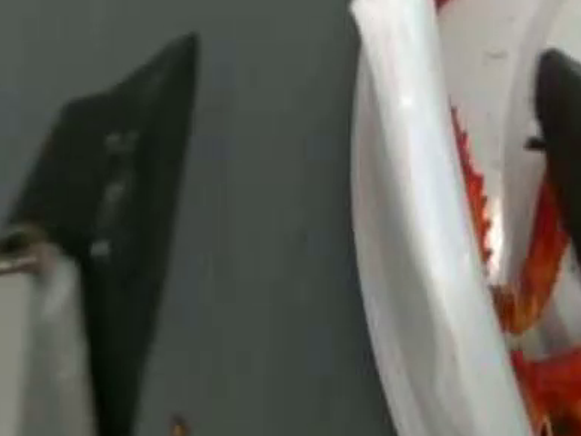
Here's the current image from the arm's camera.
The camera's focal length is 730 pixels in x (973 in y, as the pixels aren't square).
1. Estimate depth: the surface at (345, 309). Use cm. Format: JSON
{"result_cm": 15.5}
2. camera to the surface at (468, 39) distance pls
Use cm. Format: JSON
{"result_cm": 16.3}
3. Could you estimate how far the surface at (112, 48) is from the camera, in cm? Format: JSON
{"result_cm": 15.5}
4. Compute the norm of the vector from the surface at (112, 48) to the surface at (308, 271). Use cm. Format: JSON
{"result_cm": 5.5}
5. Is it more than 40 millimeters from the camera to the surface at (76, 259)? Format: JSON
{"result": true}
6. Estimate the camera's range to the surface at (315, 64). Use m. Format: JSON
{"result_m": 0.165}
